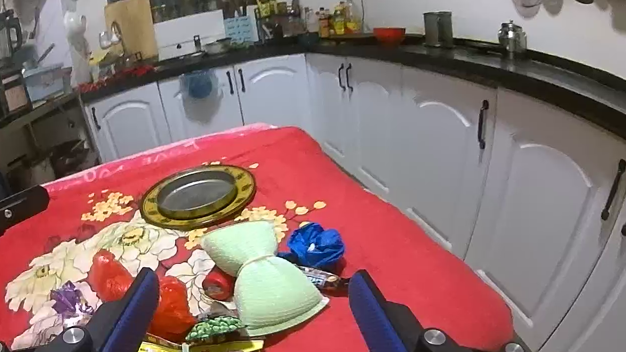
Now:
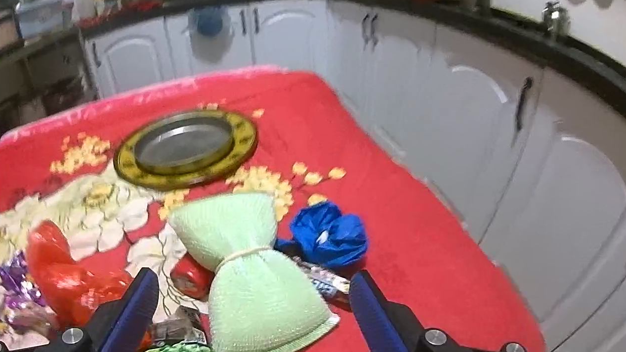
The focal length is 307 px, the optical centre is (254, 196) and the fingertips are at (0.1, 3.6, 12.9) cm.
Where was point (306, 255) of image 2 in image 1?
[300, 260]
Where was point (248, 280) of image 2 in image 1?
[261, 276]
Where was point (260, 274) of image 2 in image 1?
[269, 272]
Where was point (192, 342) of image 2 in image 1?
[227, 317]
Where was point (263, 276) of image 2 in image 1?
[272, 272]
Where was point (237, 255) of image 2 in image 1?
[251, 260]
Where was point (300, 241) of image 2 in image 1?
[295, 251]
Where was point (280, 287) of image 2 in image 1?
[285, 279]
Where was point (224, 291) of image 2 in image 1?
[246, 284]
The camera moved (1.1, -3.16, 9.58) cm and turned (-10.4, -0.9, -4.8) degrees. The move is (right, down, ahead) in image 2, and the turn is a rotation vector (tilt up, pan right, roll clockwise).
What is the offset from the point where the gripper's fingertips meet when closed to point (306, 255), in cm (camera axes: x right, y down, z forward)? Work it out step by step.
Match in image 1: (300, 260)
Lens distortion: small
Corrected for the turn = (300, 260) rotated by (10.4, 0.9, 4.8) degrees = (301, 207)
Parallax in y = 207 - 255 = -48 px
Pixels from centre = 207 - 196 = 11 px
Depth = (focal length · move down - pixels from centre · move ahead) / parallax = (307 · (-3.16) - 11 · 9.58) / (-48) = (-970.12 - 105.38) / (-48) = -1075.5 / (-48) = 22.4 cm
Right of the camera ≈ 3.9 cm
Down from the camera ≈ 4.5 cm
From the fingertips = (right, down, depth) - fingertips = (3.9, 4.5, 22.4) - (0.1, 3.6, 12.9) = (3.8, 0.9, 9.5) cm
Is that point where the fingertips would close? no
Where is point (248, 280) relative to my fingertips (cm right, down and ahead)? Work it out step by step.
Match in image 1: (261, 276)
Lens distortion: small
Corrected for the turn = (261, 276) rotated by (10.4, 0.9, 4.8) degrees = (261, 219)
Parallax in y = 219 - 280 = -61 px
Pixels from centre = 219 - 196 = 23 px
Depth = (focal length · move down - pixels from centre · move ahead) / parallax = (307 · (-3.16) - 23 · 9.58) / (-61) = (-970.12 - 220.34) / (-61) = -1190.46 / (-61) = 19.5 cm
Right of the camera ≈ -0.4 cm
Down from the camera ≈ 5.5 cm
From the fingertips = (right, down, depth) - fingertips = (-0.4, 5.5, 19.5) - (0.1, 3.6, 12.9) = (-0.5, 1.9, 6.6) cm
Is that point where the fingertips would close? no
